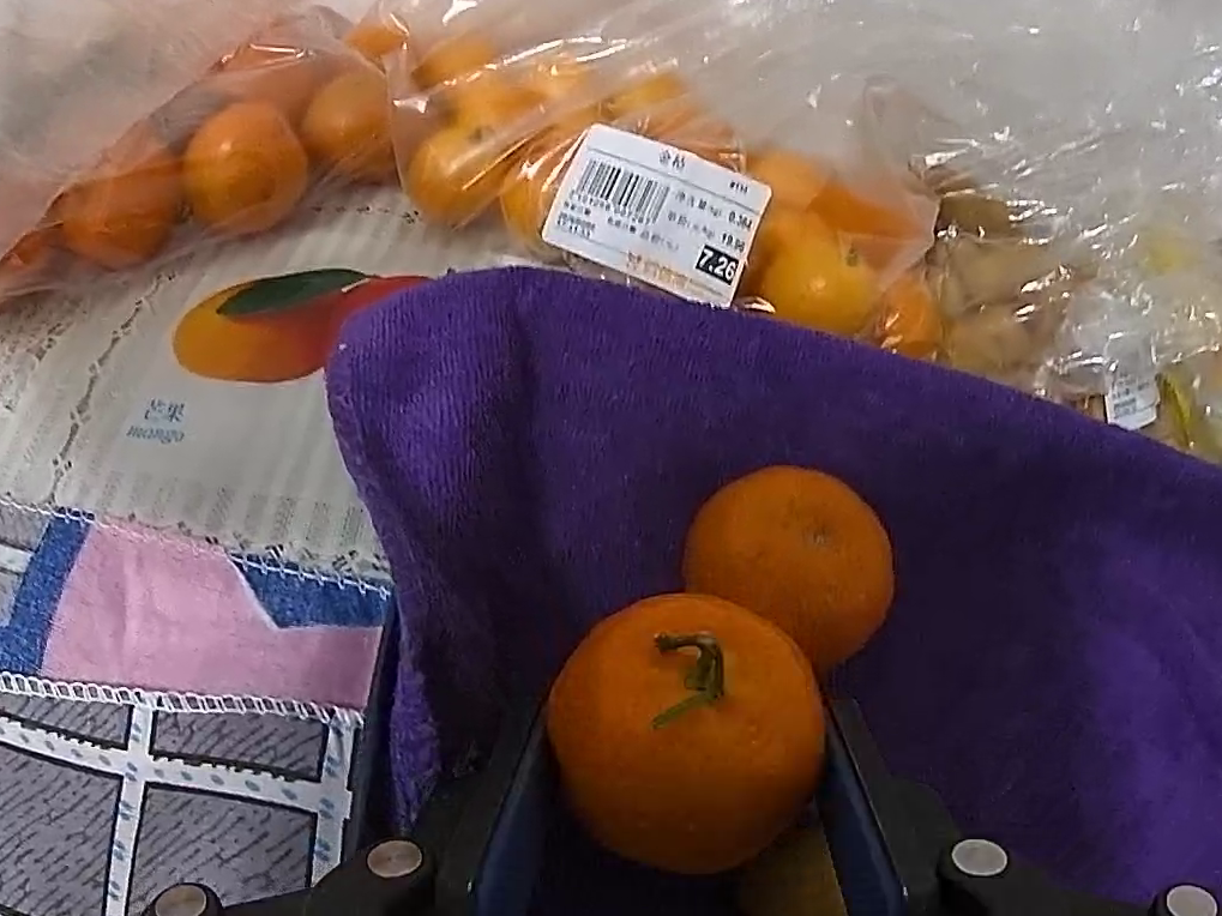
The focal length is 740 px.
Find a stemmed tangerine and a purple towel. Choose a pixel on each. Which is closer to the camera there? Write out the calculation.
Stemmed tangerine: pixel (684, 733), depth: about 9.5 cm
Purple towel: pixel (1058, 562), depth: about 18.6 cm
Compare the depths: 9.5 < 18.6
Closer: stemmed tangerine
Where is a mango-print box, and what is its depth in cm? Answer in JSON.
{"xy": [134, 407], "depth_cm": 13.9}
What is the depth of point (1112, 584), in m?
0.188
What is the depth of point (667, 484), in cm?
15.2
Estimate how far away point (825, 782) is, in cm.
10.3
